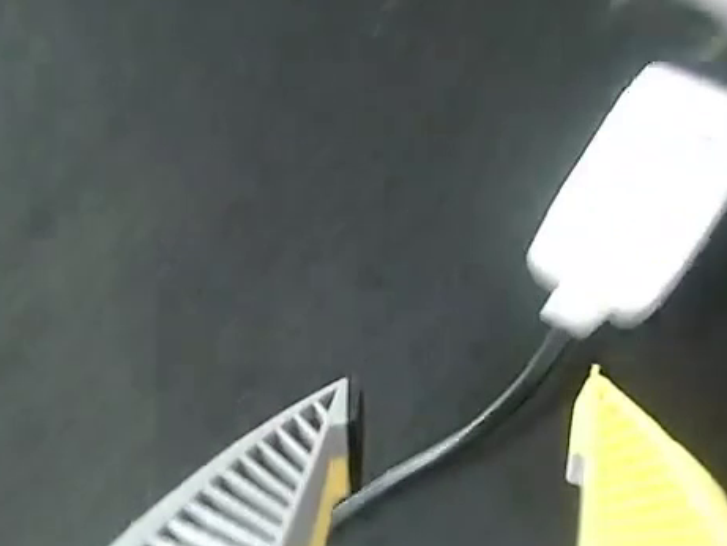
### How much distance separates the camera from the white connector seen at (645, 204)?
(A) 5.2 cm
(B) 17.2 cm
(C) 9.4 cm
(B) 17.2 cm

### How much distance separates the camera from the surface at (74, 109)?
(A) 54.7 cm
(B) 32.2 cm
(B) 32.2 cm

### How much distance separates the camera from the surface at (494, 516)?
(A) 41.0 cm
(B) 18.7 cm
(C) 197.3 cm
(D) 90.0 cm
(B) 18.7 cm

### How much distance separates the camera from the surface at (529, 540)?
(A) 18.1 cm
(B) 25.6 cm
(A) 18.1 cm

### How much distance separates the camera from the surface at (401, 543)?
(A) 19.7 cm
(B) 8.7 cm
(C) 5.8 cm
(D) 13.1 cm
(A) 19.7 cm

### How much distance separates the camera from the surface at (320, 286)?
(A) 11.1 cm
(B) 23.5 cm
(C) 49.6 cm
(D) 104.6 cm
(B) 23.5 cm

